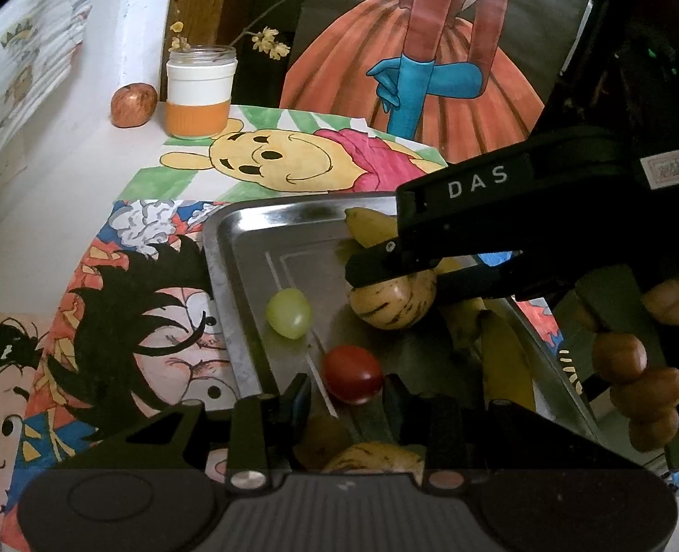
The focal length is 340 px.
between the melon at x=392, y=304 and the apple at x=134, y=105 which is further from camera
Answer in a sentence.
I'd go with the apple.
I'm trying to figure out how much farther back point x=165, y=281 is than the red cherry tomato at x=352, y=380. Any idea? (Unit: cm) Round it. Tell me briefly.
About 4 centimetres.
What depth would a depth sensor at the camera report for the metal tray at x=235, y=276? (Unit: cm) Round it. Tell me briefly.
21 centimetres or so.
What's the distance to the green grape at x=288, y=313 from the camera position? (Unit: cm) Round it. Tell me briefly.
18 centimetres from the camera.
